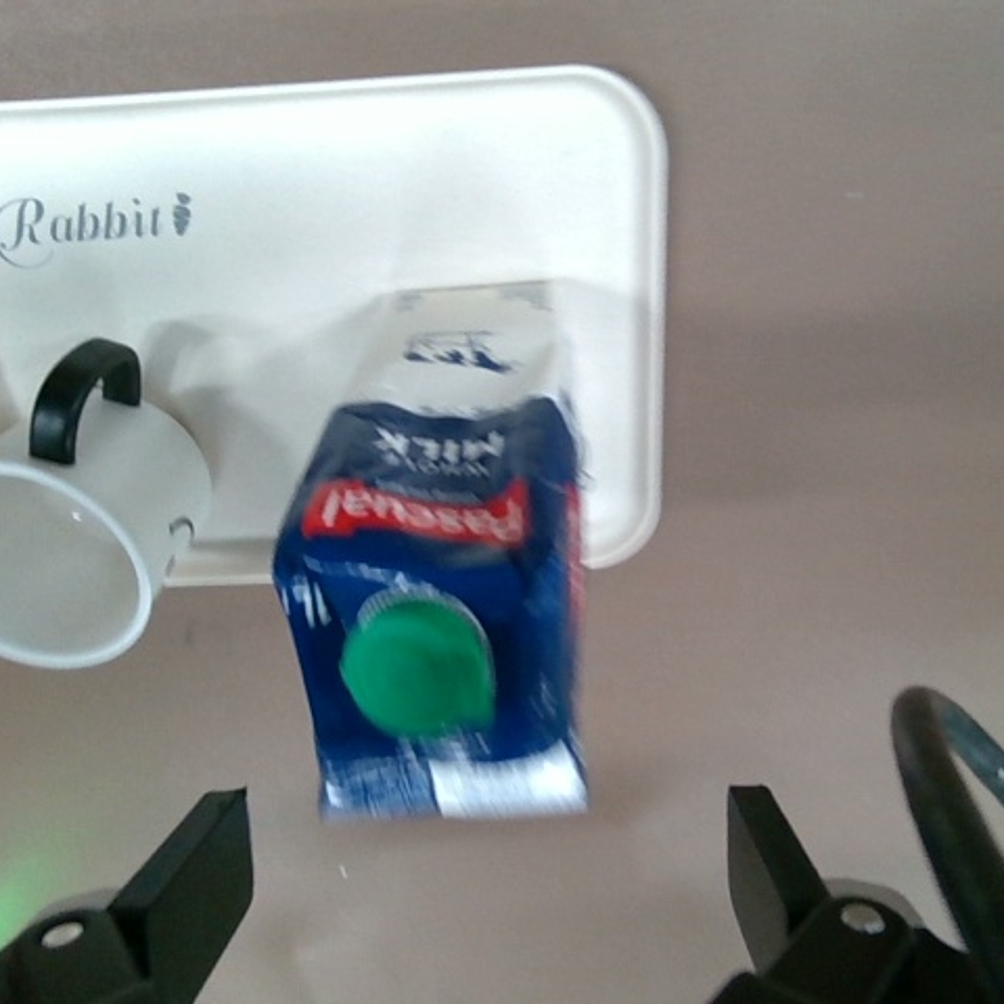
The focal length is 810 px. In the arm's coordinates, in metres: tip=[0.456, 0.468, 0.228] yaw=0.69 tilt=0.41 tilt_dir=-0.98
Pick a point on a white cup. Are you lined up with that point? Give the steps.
White cup: pixel (42, 542)
Spot straight below the gripper: (498, 713)
Gap right in the picture ≈ -0.213 m
Gap up in the picture ≈ -0.054 m, ignoring height (the point only appears above the landing spot because of the viewpoint)
Picture right, in the arm's axes = (cos(yaw), sin(yaw)) = (cos(0.69), sin(0.69)) = (0.771, 0.637)
Picture up, in the arm's axes = (-sin(yaw), cos(yaw)) = (-0.637, 0.771)
Move = gap right × picture right + gap up × picture up = -0.213 × (0.771, 0.637) + (-0.054) × (-0.637, 0.771) = (-0.130, -0.177) m
Goal = tip + move = (0.456, 0.468) + (-0.130, -0.177) = (0.326, 0.291) m
Distance to move = √((-0.130)² + (-0.177)²) = 0.220 m
Lined up (within 0.02 m)? 0.220 ≥ 0.02, so no
